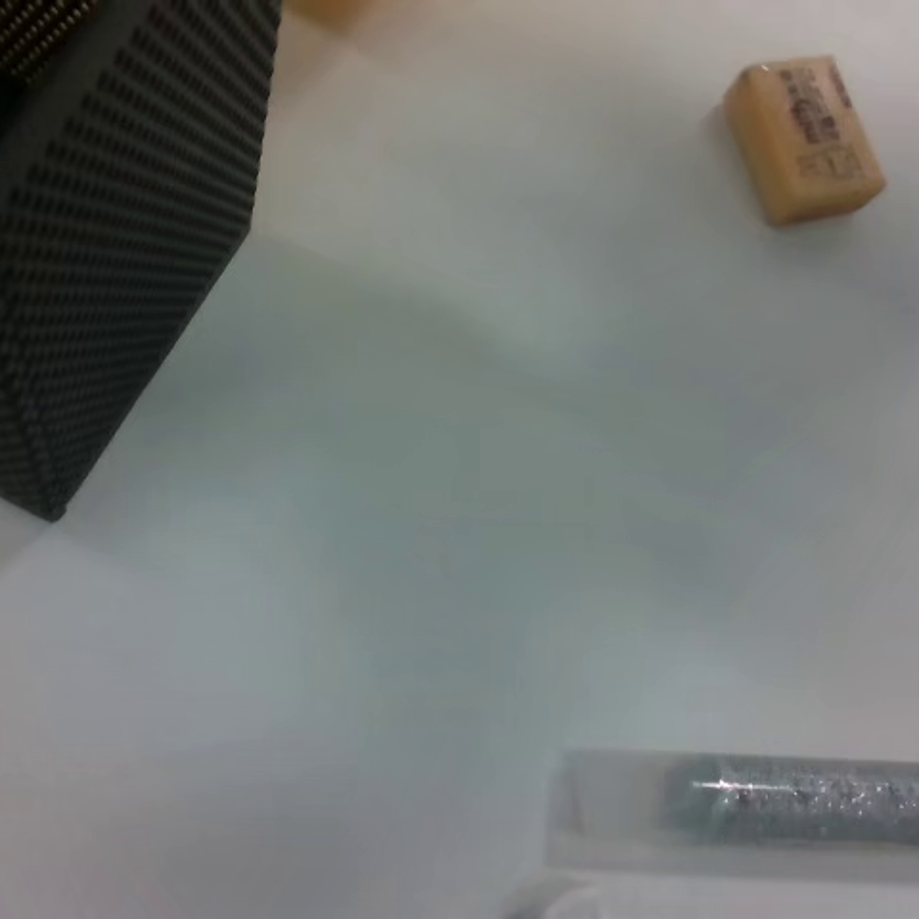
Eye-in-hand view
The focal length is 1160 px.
Prompt: how long is the thing, the tan eraser
Tell me briefly.
Response: Best guess, 35 mm.

Prompt: Camera-to-tan eraser range? Tell me briefly.
Response: Looks like 243 mm.

Prompt: What distance is the grey glue stick from the camera at? Tell me briefly.
Response: Somewhere near 202 mm.

